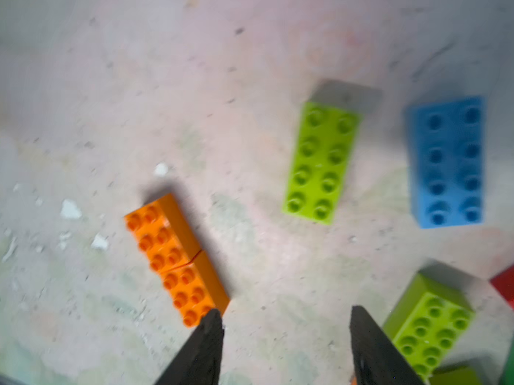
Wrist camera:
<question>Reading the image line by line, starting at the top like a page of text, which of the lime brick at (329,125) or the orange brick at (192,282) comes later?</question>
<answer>the orange brick</answer>
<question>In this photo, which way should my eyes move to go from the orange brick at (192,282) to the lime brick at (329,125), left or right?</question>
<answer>right</answer>
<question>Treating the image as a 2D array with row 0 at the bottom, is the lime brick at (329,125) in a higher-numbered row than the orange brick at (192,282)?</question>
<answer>yes</answer>
